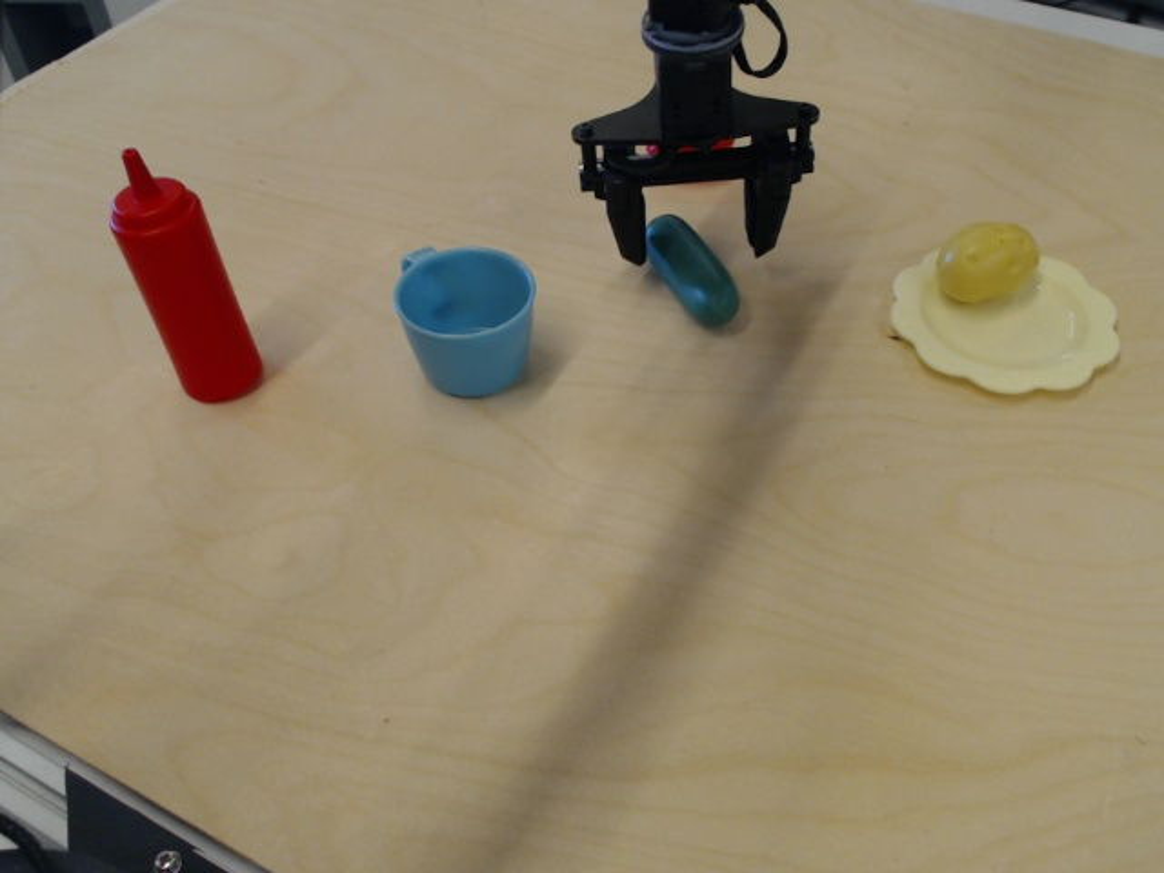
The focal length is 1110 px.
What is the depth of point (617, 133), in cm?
46.9
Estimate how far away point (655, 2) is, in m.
0.421
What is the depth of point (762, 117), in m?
0.467
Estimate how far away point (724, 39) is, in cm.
42.6
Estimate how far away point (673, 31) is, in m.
0.427
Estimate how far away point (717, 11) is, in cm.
41.3
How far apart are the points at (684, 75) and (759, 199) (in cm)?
7.0
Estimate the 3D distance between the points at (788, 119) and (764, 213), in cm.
4.3
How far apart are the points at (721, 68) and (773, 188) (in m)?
0.063
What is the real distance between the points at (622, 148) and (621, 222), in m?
0.032
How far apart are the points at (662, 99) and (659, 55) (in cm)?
2.3
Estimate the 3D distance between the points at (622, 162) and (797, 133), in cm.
7.5
